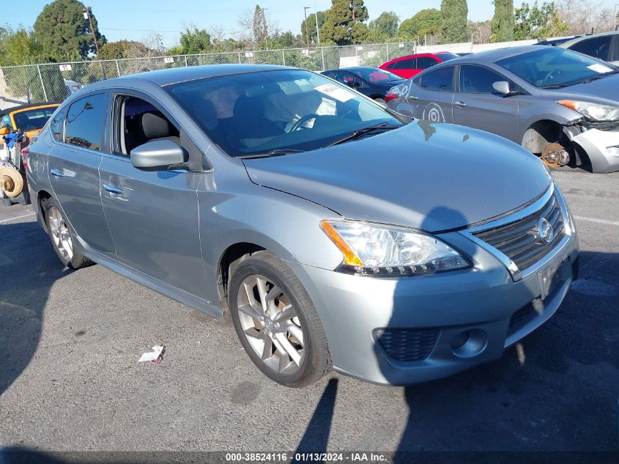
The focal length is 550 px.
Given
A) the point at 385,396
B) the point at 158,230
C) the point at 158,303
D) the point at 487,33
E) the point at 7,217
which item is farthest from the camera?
the point at 487,33

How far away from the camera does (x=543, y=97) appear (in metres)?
6.72

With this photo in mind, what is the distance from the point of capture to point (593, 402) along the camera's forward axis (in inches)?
105

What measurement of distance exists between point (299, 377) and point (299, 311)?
1.36 ft

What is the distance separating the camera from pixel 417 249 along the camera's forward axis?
98.3 inches

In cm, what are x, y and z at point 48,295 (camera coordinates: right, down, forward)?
(-228, 55, 485)

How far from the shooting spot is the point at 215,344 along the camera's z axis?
369 centimetres

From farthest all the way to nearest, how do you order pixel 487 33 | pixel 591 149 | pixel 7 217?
pixel 487 33 → pixel 7 217 → pixel 591 149

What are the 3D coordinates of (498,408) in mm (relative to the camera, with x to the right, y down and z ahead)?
(928, 866, 2721)

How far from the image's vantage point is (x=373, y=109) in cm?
418

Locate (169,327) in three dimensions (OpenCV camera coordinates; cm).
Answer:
(-101, 69, 399)

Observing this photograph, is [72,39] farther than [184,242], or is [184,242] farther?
[72,39]

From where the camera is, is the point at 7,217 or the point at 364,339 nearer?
the point at 364,339

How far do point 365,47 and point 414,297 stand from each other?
3125 centimetres

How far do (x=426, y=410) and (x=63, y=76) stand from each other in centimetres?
2431

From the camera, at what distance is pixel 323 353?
2736 mm

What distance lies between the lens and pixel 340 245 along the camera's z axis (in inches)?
99.8

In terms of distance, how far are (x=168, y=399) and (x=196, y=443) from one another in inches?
18.5

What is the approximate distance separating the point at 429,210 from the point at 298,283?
717mm

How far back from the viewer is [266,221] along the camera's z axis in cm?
279

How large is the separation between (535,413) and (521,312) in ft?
1.60

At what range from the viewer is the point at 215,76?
3.94m

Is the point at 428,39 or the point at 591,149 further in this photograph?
the point at 428,39
